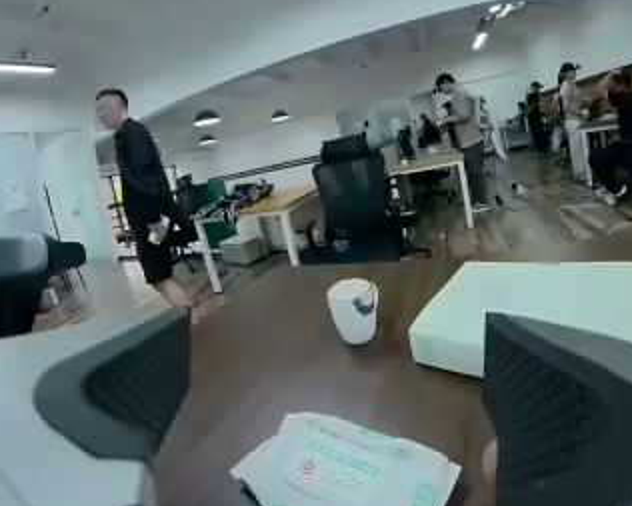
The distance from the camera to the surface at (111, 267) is 4.69 m.
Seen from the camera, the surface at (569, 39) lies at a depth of 2.84 m.
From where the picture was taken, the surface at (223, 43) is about 2.95 m away.
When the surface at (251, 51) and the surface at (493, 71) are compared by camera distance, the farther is the surface at (493, 71).
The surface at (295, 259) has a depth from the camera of 2.40 m.
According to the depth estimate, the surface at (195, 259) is 4.08 m from the camera.
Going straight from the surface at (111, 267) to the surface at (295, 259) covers 3.99 m.
